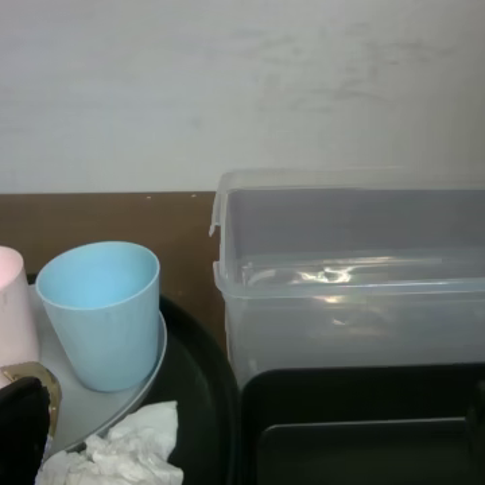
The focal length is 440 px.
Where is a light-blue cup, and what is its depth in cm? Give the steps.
Position in the image: (99, 282)
Edges: (84, 245), (142, 378)
Apparent size = √((142 - 84)² + (378 - 245)²) = 145 px
Actual size ≈ 10.2 cm
Distance = focal length × actual size / apparent size = 440 × 10.2 / 145 = 31.0 cm
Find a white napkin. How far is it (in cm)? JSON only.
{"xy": [121, 460], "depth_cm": 23.0}
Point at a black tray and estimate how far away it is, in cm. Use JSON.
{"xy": [344, 425], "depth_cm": 28.6}
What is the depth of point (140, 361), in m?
0.293
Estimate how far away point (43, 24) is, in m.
0.528
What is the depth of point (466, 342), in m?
0.276
